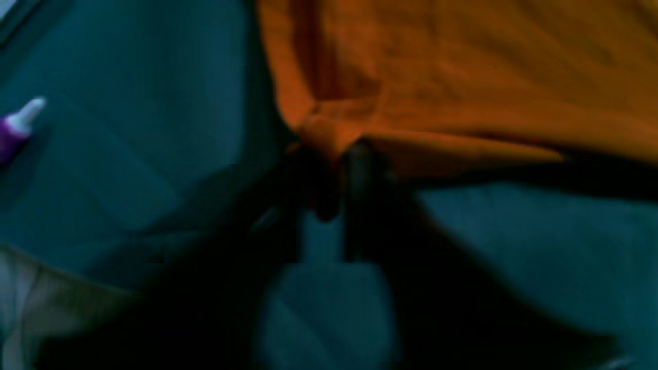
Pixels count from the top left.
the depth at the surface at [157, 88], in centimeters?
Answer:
I'd estimate 13.6 centimeters.
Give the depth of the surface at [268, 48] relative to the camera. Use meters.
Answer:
I'd estimate 0.134 meters.
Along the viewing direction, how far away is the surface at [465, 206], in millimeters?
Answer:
About 134 millimeters.
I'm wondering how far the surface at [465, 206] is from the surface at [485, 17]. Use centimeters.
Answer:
The distance is about 9.2 centimeters.
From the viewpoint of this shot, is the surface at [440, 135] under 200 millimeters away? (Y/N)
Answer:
Y
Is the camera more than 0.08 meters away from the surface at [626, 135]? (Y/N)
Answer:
Y
